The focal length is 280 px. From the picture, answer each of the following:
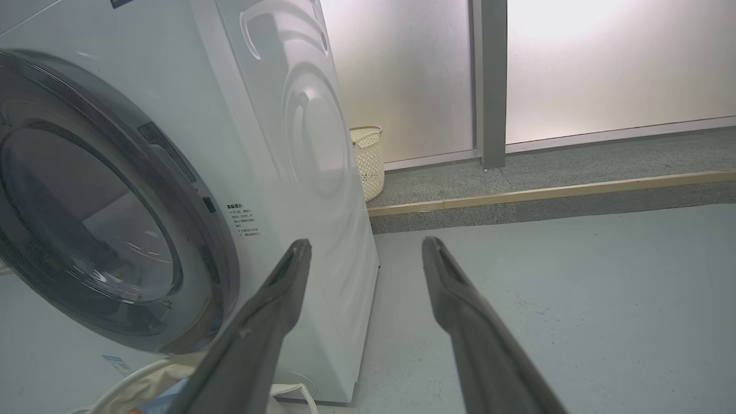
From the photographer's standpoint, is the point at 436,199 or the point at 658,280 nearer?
the point at 658,280

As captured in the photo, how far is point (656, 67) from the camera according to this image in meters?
1.01

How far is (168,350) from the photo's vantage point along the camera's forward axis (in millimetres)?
473

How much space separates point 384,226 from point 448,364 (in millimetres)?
587

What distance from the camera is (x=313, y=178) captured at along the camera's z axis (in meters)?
0.49

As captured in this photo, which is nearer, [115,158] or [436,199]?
[115,158]

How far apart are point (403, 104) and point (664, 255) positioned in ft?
3.28

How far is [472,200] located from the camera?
1.02 meters

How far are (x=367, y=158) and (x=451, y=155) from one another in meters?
0.46

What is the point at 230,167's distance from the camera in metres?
0.33

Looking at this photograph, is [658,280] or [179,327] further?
[658,280]

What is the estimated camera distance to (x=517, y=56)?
3.534ft

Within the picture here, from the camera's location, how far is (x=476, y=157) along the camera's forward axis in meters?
1.23

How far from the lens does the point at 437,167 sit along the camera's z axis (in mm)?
1303

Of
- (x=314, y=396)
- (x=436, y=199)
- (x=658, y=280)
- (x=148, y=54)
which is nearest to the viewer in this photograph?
(x=148, y=54)

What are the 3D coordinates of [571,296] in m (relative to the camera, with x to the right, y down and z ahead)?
(0.512, 0.228, 0.694)

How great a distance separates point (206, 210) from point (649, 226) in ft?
3.90

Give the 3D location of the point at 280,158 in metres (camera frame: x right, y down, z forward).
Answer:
(-0.118, -0.064, 0.390)

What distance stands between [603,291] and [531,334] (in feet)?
0.78

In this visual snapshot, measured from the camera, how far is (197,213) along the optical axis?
0.34 metres

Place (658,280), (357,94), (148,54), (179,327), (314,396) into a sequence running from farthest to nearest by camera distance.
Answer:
(357,94) → (658,280) → (314,396) → (179,327) → (148,54)

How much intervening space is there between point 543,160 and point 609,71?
40.7 cm

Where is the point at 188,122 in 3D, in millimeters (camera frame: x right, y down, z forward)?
(-198, -92, 312)
